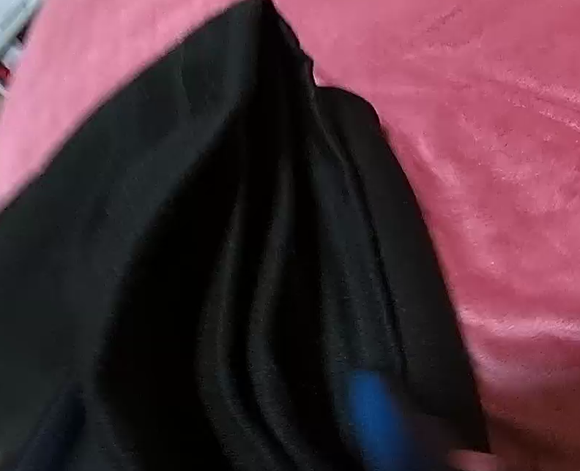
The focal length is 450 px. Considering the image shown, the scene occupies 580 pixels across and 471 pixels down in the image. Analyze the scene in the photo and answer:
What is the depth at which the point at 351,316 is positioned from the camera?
0.479 feet

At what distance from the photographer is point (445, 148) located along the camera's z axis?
18.5 cm

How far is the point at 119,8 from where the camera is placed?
509mm

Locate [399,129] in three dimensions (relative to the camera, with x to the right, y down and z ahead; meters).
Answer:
(0.052, -0.049, 0.203)

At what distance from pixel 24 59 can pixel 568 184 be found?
3.148ft

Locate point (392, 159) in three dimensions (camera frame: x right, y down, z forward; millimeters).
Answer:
(45, -33, 192)

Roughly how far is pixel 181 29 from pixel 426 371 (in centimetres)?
35.2

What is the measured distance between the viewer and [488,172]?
0.171m

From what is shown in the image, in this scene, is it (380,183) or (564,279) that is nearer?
(564,279)

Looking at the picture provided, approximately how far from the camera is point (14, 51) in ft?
5.004

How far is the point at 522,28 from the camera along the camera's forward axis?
0.184 metres

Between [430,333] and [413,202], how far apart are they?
0.057 m

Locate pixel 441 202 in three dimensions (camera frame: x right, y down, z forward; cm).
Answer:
(6.2, -1.3, 17.8)

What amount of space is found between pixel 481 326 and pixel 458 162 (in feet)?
0.227

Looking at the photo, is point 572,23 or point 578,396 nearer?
point 578,396

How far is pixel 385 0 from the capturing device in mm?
242

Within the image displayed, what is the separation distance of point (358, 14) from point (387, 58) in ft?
0.160

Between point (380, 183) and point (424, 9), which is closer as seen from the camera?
point (380, 183)

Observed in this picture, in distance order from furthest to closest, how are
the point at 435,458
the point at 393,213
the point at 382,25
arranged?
1. the point at 382,25
2. the point at 393,213
3. the point at 435,458

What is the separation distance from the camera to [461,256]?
16.5 centimetres

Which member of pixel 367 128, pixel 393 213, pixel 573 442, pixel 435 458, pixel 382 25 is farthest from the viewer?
pixel 382 25

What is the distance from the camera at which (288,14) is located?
286mm

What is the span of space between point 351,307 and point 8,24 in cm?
205.1
